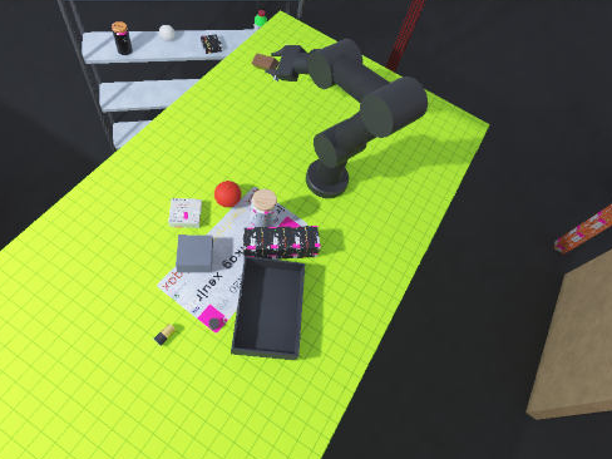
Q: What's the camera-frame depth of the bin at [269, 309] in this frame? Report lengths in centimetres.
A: 115.6cm
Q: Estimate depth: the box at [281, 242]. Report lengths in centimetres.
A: 117.4cm
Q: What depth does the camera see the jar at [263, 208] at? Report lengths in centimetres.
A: 115.7cm
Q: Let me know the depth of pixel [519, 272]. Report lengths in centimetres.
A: 235.8cm
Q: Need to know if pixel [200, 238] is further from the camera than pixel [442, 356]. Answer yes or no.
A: no
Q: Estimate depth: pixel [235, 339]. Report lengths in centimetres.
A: 110.9cm
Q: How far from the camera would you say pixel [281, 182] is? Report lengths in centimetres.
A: 134.3cm
